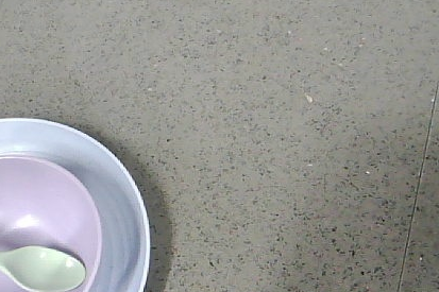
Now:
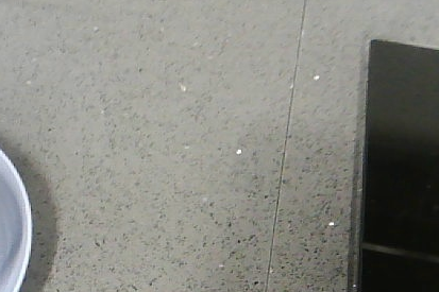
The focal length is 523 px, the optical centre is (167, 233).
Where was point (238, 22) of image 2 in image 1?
[374, 24]
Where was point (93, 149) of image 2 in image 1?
[211, 162]
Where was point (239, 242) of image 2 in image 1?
[363, 274]
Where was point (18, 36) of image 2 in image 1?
[141, 40]
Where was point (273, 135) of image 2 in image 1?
[408, 155]
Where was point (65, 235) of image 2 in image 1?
[179, 251]
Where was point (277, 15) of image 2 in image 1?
[420, 16]
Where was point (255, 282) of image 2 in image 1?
out of view
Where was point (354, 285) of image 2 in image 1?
out of view
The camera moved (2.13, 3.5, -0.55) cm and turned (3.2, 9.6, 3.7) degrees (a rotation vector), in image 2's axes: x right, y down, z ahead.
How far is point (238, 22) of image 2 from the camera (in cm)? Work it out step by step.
Match in image 1: (374, 24)
Lens distortion: small
Without the rotation = (374, 24) rotated by (-3.2, -9.6, -3.7) degrees = (263, 57)
Disparity in y = 57 - 22 = 35 px
Pixels from centre = 57 - 233 = -176 px
Depth = (focal length * move down - pixels from centre * move ahead) / disparity = (523 * 3.5 - (-176) * (-0.55)) / 35 = (1830.5 - 96.8) / 35 = 1733.7 / 35 = 49.5 cm
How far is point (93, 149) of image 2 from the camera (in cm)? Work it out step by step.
Match in image 1: (211, 162)
Lens distortion: small
Without the rotation = (211, 162) rotated by (-3.2, -9.6, -3.7) degrees = (119, 192)
Disparity in y = 192 - 149 = 43 px
Pixels from centre = 192 - 233 = -41 px
Depth = (focal length * move down - pixels from centre * move ahead) / disparity = (523 * 3.5 - (-41) * (-0.55)) / 43 = (1830.5 - 22.55) / 43 = 1807.95 / 43 = 42.0 cm
